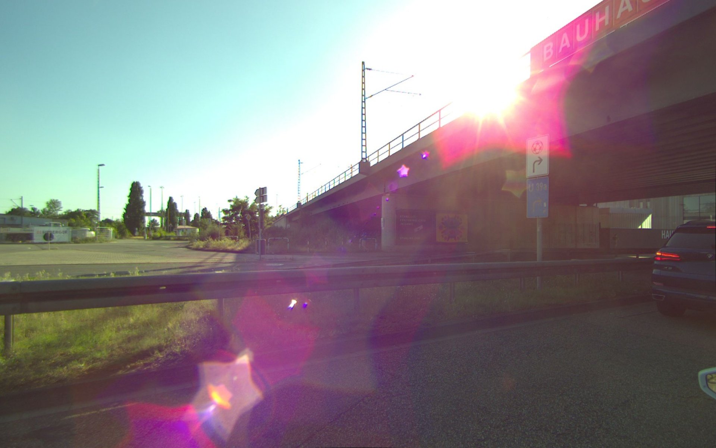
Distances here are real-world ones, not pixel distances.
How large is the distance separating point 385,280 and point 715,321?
5.74 meters

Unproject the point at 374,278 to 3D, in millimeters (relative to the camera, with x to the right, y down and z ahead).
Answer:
(212, 738, 5433)

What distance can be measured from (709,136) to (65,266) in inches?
922

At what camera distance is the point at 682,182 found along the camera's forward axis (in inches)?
1092

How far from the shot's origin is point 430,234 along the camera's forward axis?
1268 inches

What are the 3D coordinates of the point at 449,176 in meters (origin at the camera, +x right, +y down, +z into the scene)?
(5.89, -3.21, 24.19)

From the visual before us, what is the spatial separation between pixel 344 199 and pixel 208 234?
1705cm

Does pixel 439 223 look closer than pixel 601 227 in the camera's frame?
Yes

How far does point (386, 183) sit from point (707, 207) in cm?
6954

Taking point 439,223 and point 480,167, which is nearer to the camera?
point 480,167

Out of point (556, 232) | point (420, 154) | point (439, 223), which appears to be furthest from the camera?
point (556, 232)

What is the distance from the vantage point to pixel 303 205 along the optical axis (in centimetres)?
7125

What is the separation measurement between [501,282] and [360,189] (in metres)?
30.8

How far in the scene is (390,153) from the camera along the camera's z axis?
989 inches

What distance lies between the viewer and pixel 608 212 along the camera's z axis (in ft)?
145

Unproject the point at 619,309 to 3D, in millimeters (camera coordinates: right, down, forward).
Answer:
(4918, 1515, 6980)

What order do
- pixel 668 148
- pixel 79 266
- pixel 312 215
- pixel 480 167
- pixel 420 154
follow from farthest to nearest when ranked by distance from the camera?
pixel 312 215 → pixel 420 154 → pixel 480 167 → pixel 668 148 → pixel 79 266

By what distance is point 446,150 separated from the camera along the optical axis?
22271mm

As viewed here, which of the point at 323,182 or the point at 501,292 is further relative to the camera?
the point at 323,182

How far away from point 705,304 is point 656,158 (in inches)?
638

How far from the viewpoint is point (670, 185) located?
29639mm

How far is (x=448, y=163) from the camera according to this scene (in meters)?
22.3

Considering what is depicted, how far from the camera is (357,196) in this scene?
40.4m
